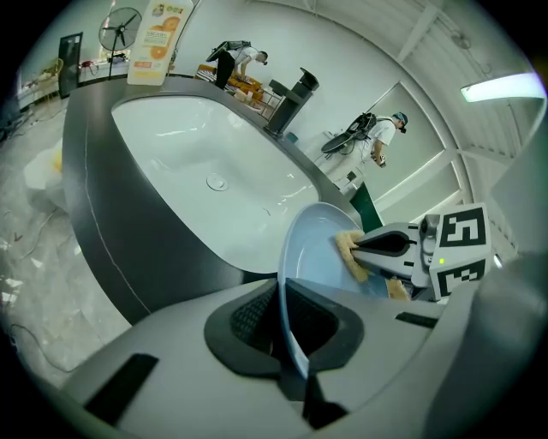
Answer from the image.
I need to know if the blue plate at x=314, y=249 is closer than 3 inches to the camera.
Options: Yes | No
No
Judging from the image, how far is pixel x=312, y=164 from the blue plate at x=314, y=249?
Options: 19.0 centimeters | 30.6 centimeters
30.6 centimeters
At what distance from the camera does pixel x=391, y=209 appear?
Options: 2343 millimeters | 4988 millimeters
2343 millimeters
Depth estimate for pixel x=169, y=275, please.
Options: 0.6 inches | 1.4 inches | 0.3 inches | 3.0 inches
3.0 inches
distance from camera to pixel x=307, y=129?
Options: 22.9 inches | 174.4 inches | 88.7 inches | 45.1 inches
88.7 inches
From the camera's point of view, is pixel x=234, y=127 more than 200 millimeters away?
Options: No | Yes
Yes
